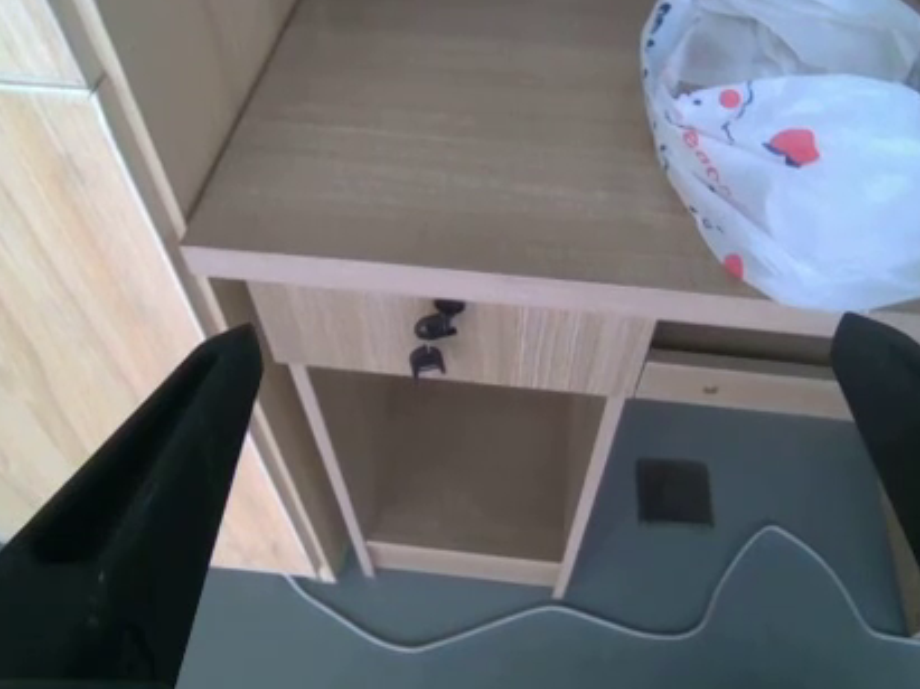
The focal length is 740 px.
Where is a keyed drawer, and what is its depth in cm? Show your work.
Pixel: (522, 347)
Edges: (263, 321), (640, 358)
Span in pixels = sqrt((640 - 263)^2 + (358 - 321)^2) = 379 px
Actual span ≈ 28.1 cm
Depth = focal length * actual span / span in pixels = 740 * 28.1 / 379 = 54.9 cm
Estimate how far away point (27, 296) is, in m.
0.545
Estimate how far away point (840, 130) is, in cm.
38.6
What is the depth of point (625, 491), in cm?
112.6
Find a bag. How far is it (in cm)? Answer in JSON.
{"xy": [840, 182], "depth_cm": 39.2}
